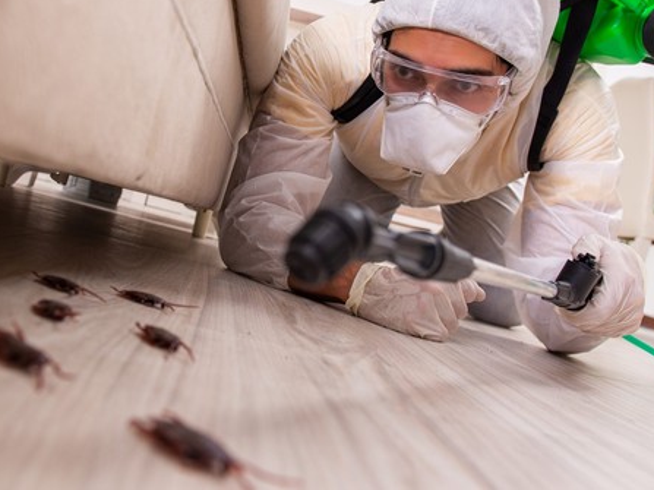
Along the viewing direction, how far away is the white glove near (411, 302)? Its depth is about 100.8 centimetres.
